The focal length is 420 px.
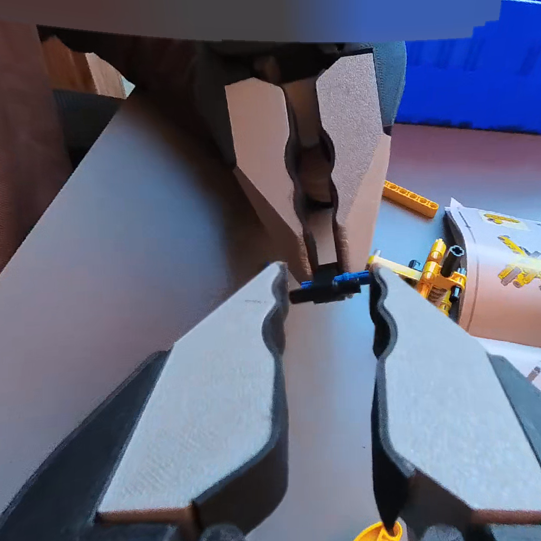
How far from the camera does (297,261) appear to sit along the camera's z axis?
160 millimetres

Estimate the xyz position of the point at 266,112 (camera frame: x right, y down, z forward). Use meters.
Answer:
(0.001, -0.063, 0.184)

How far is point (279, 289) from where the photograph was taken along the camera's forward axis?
0.120m

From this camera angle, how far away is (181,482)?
0.067 m

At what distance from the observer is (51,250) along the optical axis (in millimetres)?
261

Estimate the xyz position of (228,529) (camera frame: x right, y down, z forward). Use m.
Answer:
(-0.005, 0.037, 0.058)

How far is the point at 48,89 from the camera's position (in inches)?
13.12

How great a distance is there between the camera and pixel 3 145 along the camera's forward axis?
0.923ft

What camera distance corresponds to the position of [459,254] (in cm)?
19.7

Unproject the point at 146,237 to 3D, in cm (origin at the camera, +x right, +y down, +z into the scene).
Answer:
(-7.0, -1.7, 27.1)

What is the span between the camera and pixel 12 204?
281mm

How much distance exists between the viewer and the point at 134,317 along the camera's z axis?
0.229 metres
